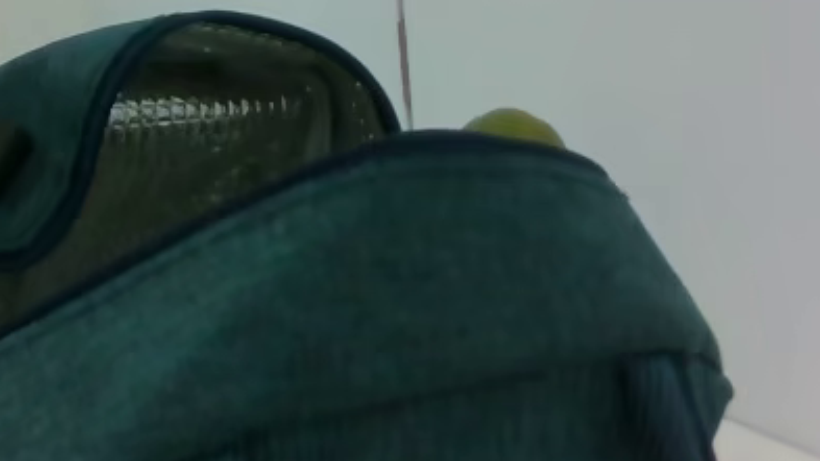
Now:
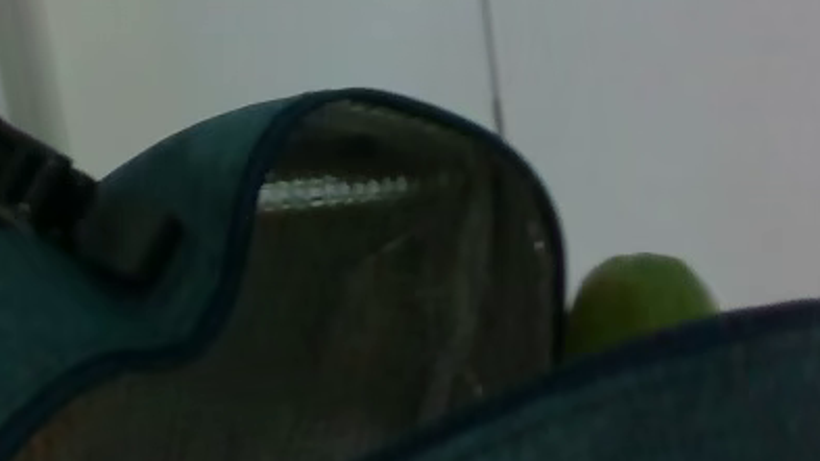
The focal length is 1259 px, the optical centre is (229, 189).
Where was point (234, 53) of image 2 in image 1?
out of view
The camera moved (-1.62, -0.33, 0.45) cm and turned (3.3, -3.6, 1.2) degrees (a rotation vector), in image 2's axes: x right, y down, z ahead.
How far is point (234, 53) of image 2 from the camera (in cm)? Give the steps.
Match in image 1: out of view, so can't triangulate
Depth ~ 89.4 cm
